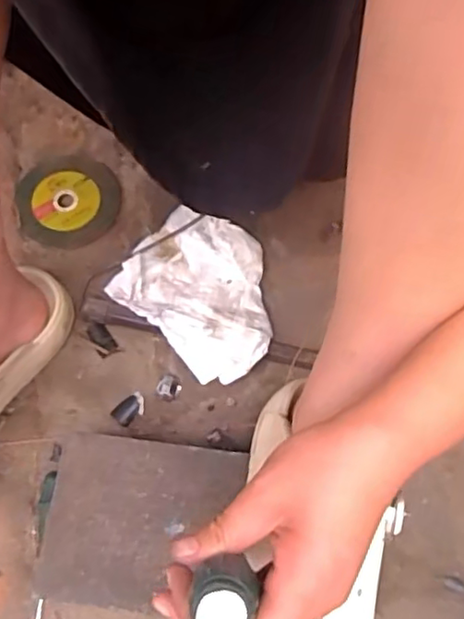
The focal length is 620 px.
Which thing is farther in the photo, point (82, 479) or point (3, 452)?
point (3, 452)

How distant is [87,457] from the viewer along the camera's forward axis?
1.546ft

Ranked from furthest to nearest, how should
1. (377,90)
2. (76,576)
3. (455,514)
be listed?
(455,514) → (76,576) → (377,90)

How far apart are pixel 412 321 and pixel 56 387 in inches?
13.92

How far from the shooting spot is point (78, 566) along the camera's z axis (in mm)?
444

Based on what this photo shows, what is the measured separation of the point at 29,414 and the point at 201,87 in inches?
12.47

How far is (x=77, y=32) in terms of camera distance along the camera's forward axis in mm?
307

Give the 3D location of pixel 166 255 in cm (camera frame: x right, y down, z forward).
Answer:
(-6.2, -5.2, 58.7)

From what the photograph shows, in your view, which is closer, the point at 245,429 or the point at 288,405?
the point at 288,405

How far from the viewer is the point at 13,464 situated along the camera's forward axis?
1.727 feet

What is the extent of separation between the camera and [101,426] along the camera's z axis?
545 millimetres

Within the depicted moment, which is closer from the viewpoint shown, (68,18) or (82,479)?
(68,18)

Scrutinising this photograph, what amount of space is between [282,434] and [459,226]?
0.758ft

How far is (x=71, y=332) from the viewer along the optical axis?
0.566 m

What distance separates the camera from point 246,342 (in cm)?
54.1

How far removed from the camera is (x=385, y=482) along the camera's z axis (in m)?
0.294

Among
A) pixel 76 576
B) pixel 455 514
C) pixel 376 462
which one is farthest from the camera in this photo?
pixel 455 514

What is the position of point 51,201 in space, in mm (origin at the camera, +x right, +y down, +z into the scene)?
(-178, -106, 607)

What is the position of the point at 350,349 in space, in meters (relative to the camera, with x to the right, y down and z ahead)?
(0.067, 0.022, 0.350)

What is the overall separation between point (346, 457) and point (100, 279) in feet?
1.172

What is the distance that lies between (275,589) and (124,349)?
32.9 centimetres

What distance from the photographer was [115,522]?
0.456 metres

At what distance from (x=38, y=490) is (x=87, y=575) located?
101mm
